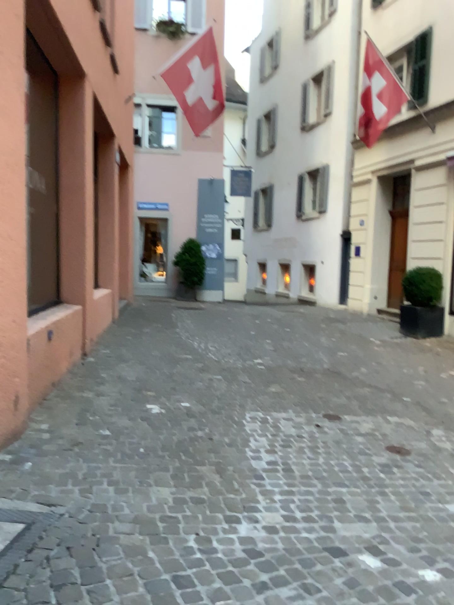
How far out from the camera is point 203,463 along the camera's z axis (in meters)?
3.28

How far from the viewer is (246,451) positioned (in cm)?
357

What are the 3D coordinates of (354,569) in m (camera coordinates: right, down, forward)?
(0.58, 1.23, 2.25)

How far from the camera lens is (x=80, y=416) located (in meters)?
3.94

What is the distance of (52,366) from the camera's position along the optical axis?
14.7 ft

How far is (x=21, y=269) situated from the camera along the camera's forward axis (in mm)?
3240

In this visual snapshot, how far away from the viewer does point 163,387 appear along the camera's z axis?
16.4 ft

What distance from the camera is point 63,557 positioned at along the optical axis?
6.88 ft

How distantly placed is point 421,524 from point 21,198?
3083 millimetres

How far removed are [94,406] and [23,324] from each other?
118 centimetres

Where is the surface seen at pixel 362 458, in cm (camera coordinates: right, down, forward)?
(100, 119, 367)

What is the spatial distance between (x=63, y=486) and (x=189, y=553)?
0.89 meters

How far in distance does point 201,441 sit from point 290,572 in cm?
157

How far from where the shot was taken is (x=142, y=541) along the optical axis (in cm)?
227

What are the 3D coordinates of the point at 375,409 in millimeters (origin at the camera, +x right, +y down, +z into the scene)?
(1488, 1122, 4965)

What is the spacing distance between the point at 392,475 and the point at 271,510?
113 centimetres

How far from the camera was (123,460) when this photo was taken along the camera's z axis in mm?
3174
